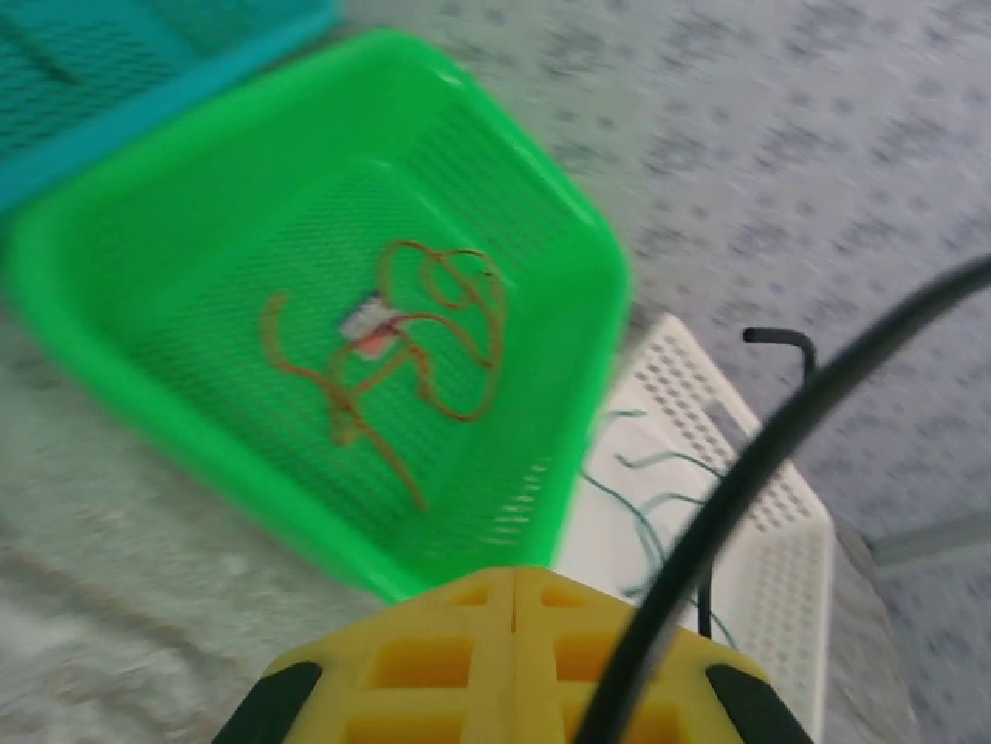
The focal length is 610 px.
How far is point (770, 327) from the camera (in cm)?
62.0
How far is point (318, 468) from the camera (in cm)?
33.8
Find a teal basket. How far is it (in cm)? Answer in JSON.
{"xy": [95, 70], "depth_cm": 36.5}
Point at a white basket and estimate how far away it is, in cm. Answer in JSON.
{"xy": [771, 582], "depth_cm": 54.0}
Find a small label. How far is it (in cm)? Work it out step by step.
Position in the image: (366, 326)
Edge pixels: (354, 309), (391, 345)
Size in the image = √((391 - 354)² + (345 - 309)²) = 52 px
True size ≈ 3.4 cm
Distance from the camera = focal length × true size / size in the image = 610 × 3.4 / 52 = 39.9 cm
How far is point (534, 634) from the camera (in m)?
0.070
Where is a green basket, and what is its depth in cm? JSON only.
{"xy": [281, 186], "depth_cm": 38.7}
